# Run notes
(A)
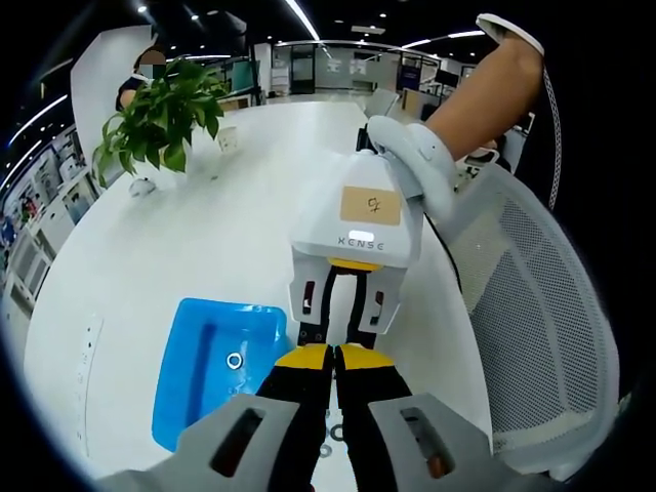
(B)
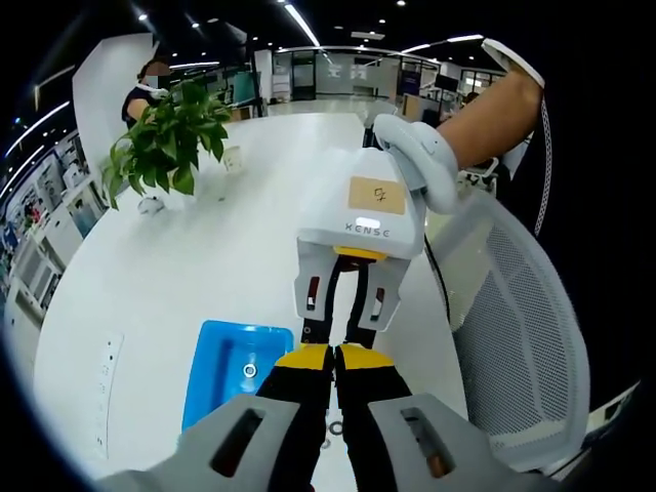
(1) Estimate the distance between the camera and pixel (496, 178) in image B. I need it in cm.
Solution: 171.2 cm
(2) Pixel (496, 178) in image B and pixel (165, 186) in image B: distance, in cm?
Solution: 257.5 cm
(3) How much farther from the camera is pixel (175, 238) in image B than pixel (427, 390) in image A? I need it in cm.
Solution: 24.3 cm
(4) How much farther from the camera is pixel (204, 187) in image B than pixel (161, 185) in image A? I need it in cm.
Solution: 13.6 cm
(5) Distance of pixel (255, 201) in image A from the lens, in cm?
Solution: 40.1 cm
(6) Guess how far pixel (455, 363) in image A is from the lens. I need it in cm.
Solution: 19.4 cm
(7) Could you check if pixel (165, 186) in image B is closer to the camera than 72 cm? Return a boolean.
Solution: true
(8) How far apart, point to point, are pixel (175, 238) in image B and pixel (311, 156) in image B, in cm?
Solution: 52.2 cm
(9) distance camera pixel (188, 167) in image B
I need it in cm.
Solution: 39.4 cm
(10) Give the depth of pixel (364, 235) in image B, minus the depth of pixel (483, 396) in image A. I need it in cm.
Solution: -6.6 cm
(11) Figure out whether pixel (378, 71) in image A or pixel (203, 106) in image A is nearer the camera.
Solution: pixel (203, 106) in image A
